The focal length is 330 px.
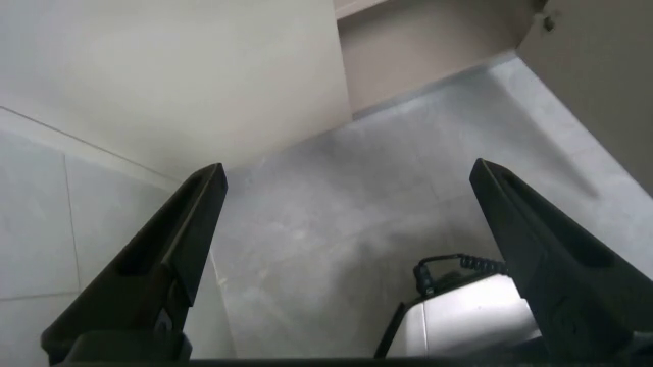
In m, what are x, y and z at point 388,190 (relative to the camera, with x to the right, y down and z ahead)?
(0.155, 0.001, 0.822)

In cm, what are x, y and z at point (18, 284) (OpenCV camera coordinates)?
(-34.4, 10.6, 36.5)

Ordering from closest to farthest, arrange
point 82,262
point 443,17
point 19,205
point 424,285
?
point 19,205 < point 82,262 < point 424,285 < point 443,17

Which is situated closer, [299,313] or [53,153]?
[53,153]

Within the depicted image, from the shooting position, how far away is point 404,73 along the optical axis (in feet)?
2.42

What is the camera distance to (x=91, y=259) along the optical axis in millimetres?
471

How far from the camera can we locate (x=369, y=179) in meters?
0.83

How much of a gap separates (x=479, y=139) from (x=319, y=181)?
0.41 m

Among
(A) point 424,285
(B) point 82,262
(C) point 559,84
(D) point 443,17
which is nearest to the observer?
(B) point 82,262

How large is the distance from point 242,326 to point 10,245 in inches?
20.30

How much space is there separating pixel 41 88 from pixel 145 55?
0.12 metres

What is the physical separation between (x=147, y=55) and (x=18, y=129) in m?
0.20

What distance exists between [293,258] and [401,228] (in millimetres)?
272

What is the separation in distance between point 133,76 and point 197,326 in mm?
495

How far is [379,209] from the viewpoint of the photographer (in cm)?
81.3

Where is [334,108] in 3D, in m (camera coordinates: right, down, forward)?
(0.018, -0.168, 0.684)

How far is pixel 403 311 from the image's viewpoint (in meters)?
0.52

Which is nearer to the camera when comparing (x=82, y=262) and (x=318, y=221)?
(x=82, y=262)

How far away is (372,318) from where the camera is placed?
2.466ft

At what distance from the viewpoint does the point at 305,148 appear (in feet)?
2.88

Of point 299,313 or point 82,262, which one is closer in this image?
point 82,262

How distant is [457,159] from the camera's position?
0.82 metres

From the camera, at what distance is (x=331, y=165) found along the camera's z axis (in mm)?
858
